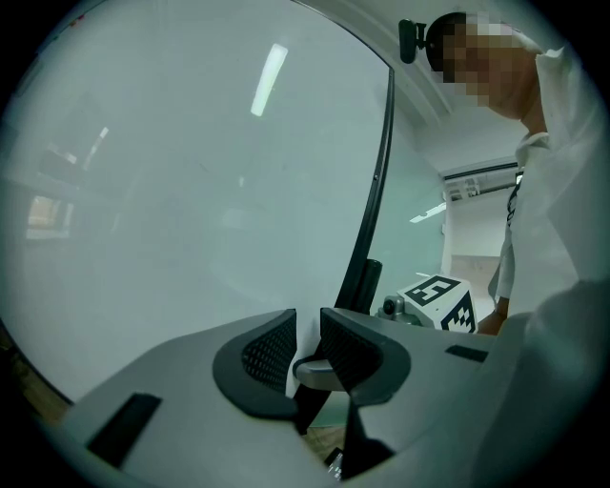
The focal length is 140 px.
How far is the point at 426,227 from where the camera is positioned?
2.778 ft

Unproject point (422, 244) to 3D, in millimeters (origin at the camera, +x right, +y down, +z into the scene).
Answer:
(792, 16, 828)

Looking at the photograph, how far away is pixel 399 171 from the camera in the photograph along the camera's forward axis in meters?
0.862

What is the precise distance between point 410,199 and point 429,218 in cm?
22.1

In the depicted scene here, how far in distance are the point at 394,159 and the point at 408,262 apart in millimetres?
734

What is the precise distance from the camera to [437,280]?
0.137 metres

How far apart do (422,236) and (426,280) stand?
94.1cm

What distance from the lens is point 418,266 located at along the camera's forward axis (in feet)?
2.654

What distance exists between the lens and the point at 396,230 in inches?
31.57

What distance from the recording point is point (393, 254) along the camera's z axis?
78.5 cm

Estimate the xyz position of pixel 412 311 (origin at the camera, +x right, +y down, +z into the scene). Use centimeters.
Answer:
(11.2, 7.3, 12.4)

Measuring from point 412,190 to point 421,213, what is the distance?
182mm

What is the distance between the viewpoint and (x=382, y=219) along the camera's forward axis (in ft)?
2.605

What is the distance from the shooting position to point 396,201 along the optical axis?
2.699ft

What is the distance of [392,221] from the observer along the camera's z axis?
803mm

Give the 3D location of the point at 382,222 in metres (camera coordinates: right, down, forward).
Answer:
(0.451, -0.116, 0.792)
